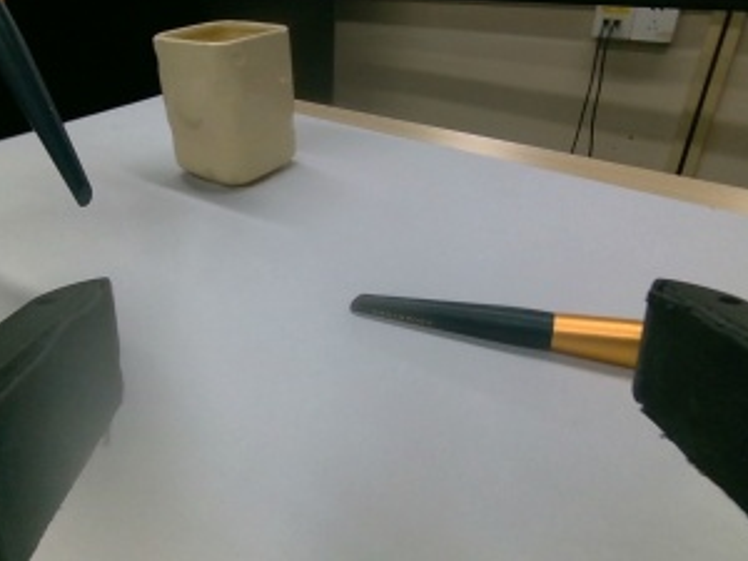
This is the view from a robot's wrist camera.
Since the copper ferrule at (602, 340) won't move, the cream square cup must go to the right in the image to meet it.
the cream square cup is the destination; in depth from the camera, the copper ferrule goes farther
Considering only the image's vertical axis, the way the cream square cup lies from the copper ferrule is up.
